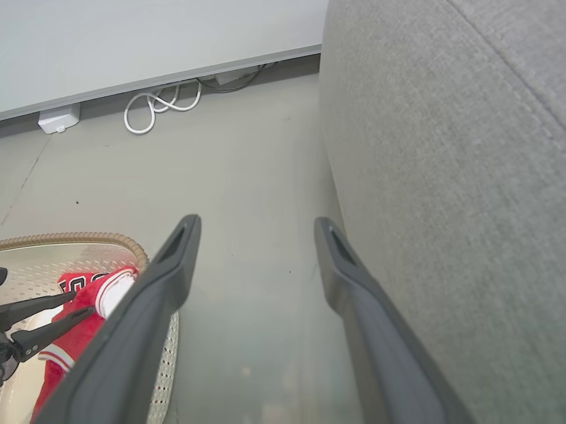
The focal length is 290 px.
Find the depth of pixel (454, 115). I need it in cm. 13.9 cm
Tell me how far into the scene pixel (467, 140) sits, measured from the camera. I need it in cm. 13.0 cm
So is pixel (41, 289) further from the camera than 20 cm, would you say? yes
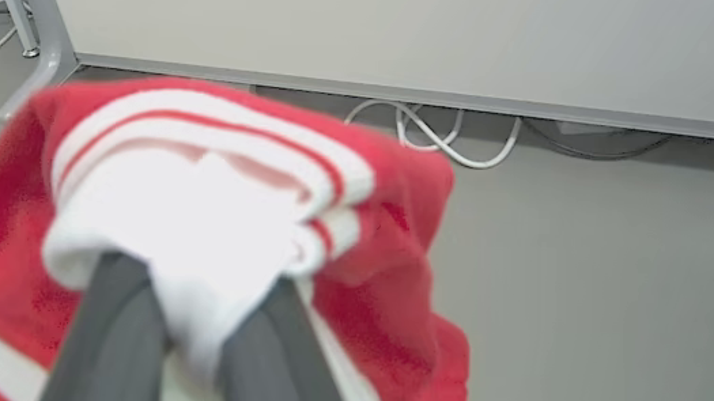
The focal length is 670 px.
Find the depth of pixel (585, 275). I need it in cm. 72.1 cm
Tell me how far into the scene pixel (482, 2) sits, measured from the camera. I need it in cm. 70.6 cm
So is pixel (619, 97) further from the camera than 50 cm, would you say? yes
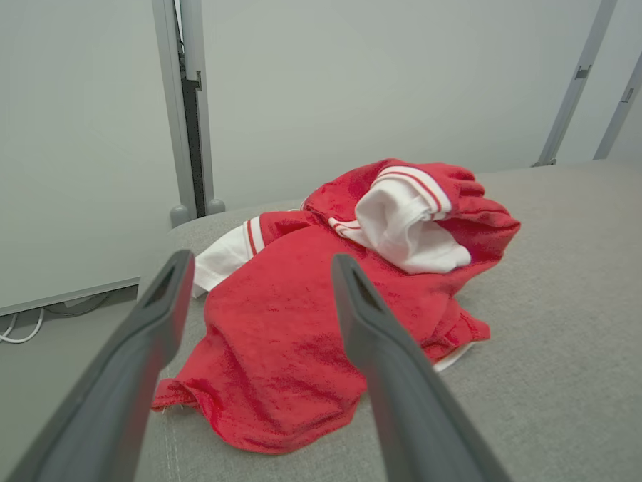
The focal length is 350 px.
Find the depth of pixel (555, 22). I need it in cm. 91.4 cm
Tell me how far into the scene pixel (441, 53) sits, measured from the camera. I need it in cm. 81.3 cm
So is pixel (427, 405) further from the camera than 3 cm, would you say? yes
